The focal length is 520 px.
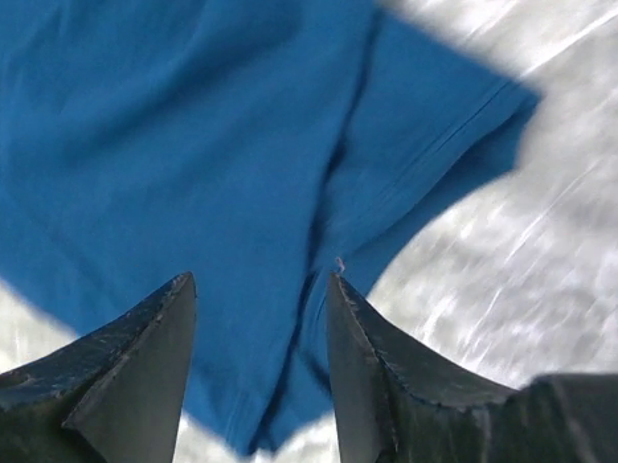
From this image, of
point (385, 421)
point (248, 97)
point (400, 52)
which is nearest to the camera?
point (385, 421)

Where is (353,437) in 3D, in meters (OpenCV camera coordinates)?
(0.008, 0.037, 0.094)

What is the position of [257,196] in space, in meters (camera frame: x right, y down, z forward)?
(-0.024, -0.016, 0.236)

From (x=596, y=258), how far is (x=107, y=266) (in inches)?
9.22

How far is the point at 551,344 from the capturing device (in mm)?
242

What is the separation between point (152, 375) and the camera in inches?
3.90

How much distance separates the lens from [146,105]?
232mm

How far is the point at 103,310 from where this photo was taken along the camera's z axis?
0.926ft

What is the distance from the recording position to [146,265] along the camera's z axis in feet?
0.883

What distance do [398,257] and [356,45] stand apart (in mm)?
98

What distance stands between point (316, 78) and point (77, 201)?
0.481 ft

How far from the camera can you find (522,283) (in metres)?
0.235

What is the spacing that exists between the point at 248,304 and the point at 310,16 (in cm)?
13.9

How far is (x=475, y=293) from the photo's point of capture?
0.242 meters

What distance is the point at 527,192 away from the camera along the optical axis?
0.724 feet

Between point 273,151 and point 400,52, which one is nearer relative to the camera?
point 400,52

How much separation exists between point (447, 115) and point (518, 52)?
0.040 metres

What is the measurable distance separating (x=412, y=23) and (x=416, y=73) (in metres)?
0.022

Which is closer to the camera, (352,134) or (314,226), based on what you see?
(352,134)

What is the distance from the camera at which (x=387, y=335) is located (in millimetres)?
99

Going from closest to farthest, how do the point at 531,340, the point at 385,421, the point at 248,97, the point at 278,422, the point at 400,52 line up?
the point at 385,421 → the point at 400,52 → the point at 248,97 → the point at 531,340 → the point at 278,422

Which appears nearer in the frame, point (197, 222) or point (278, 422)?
point (197, 222)

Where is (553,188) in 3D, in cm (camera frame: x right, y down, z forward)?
(10.0, -1.8, 21.8)
